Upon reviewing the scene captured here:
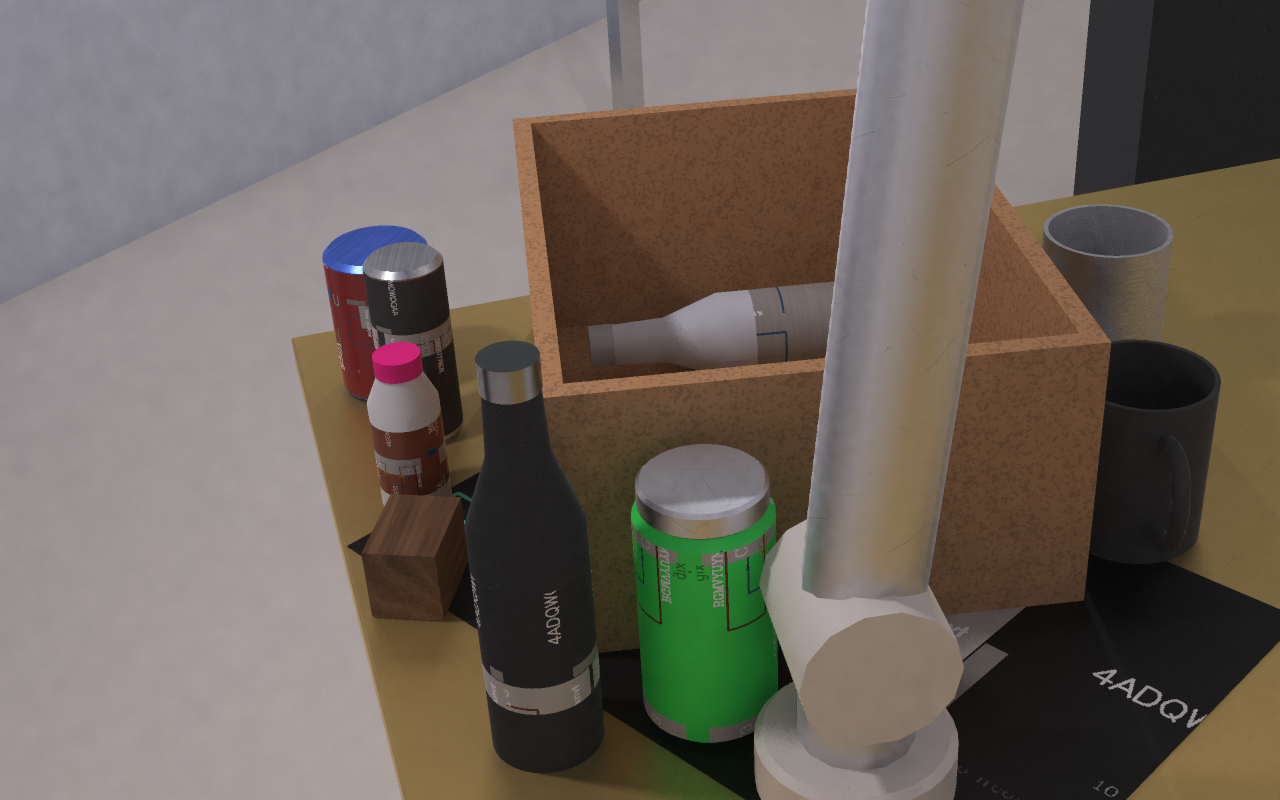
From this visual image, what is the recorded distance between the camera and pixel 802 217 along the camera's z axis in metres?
1.234

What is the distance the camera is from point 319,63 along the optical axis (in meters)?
3.904

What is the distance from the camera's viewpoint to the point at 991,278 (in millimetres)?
1026

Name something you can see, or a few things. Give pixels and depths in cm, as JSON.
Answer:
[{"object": "block", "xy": [415, 557], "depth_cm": 94.2}, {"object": "bottle", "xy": [531, 577], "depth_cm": 78.6}]

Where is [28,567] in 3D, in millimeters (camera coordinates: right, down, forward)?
(-952, 261, 2558)

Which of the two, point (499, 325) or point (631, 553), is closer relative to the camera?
point (631, 553)

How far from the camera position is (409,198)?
12.186ft

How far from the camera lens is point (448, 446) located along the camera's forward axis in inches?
44.49

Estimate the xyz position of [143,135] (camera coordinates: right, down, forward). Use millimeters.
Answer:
(-1070, -570, 3542)

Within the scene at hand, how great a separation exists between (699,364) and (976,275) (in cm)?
49.5

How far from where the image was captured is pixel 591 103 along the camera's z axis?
4.171m

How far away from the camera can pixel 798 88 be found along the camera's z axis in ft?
13.726

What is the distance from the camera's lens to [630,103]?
3.638 meters

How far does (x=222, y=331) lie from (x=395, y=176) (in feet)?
2.538

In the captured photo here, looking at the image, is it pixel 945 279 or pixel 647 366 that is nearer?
pixel 945 279

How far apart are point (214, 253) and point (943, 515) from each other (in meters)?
2.850

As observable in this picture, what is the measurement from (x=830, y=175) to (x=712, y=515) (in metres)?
0.498

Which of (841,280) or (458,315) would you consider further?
(458,315)
